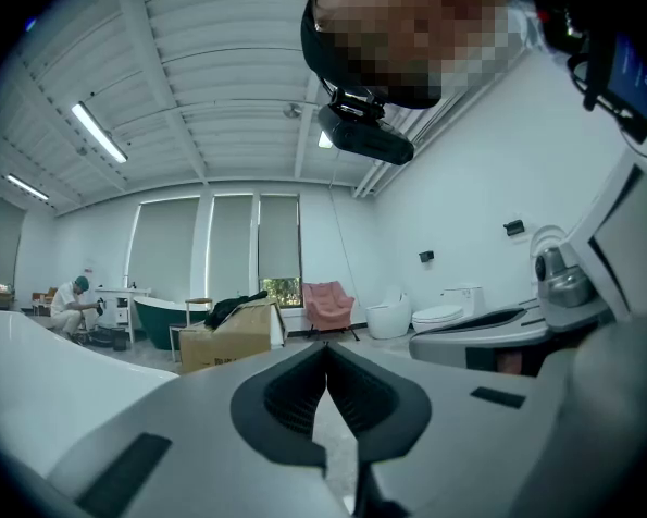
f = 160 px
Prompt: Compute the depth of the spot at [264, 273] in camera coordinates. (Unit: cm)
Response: 273.8cm

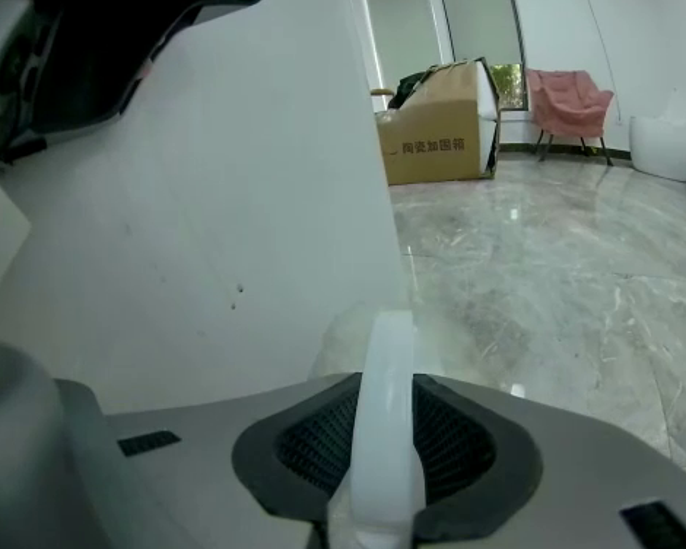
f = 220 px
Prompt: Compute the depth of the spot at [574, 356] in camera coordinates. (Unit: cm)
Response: 20.1cm

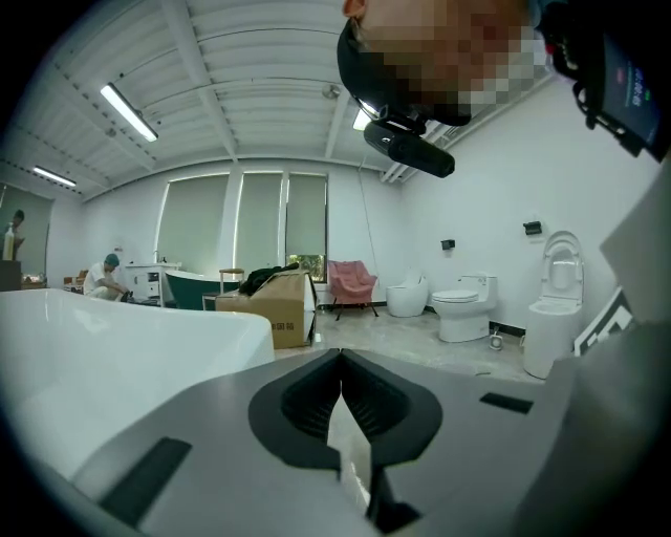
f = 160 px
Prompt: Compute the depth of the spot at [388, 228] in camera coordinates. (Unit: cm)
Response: 296.5cm

